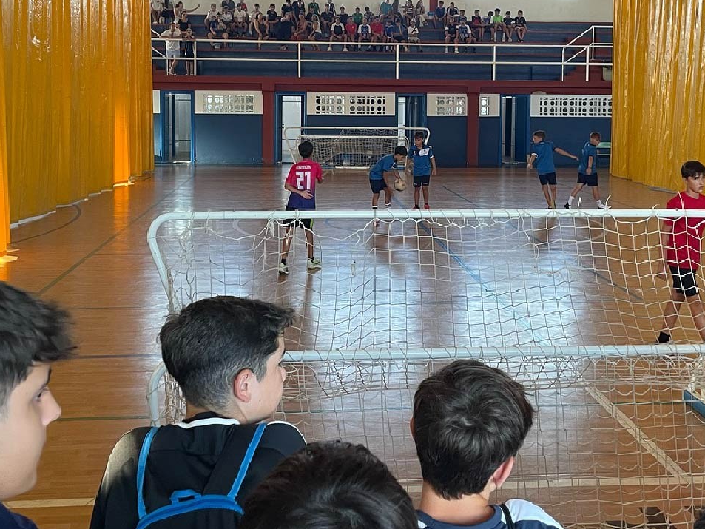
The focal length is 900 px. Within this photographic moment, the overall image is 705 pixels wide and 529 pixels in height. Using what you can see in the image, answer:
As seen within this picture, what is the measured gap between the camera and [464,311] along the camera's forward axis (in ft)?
27.9

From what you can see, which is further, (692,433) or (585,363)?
(585,363)

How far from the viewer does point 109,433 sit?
17.3ft

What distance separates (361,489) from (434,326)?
21.9 feet

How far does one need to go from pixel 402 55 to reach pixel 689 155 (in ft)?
41.4

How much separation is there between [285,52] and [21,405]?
30051mm

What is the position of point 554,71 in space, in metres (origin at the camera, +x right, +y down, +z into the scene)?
(6.95, -6.65, 30.81)

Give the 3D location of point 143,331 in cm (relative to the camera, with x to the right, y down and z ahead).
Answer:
(-176, 57, 774)

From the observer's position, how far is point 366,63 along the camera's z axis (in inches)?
1177

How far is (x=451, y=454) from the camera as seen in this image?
1.84 m

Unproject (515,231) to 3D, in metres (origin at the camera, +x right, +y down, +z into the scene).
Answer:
(2.58, -0.53, 14.18)

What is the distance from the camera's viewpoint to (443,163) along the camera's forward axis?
30.1 metres

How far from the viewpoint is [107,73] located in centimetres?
2024

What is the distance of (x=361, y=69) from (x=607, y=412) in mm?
25735

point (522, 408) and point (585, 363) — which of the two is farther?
point (585, 363)

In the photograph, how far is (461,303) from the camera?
8.87 m

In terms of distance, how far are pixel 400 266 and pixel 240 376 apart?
356 inches

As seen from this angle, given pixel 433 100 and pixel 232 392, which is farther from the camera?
pixel 433 100

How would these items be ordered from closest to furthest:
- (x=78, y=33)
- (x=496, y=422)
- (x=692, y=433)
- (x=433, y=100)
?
(x=496, y=422)
(x=692, y=433)
(x=78, y=33)
(x=433, y=100)

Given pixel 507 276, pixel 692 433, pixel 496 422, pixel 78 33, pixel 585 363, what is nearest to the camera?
pixel 496 422

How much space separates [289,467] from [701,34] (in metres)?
20.2

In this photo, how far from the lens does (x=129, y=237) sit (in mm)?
13298

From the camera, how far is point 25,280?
32.1 ft
